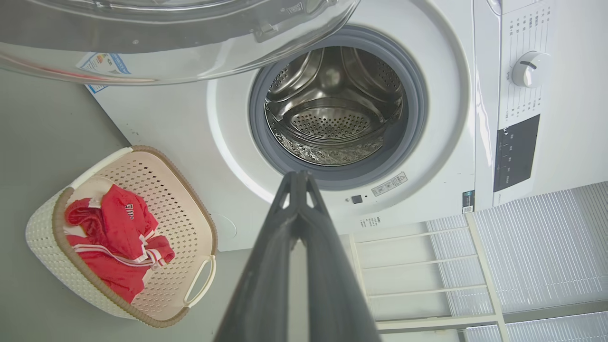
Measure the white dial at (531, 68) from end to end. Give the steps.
Physical span ≈ 5.7 cm
Edges: (528, 87), (534, 51)
Span in the image = √((534 - 528)² + (87 - 51)²) = 36 px
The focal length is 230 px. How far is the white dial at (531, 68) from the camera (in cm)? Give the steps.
Depth = focal length × physical span / span in the image = 230 × 5.7 / 36 = 36.4 cm
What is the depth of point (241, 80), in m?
0.450
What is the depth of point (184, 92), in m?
0.455
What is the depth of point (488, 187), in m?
0.495
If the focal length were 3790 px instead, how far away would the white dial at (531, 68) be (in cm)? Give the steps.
Depth = focal length × physical span / span in the image = 3790 × 5.7 / 36 = 600.1 cm
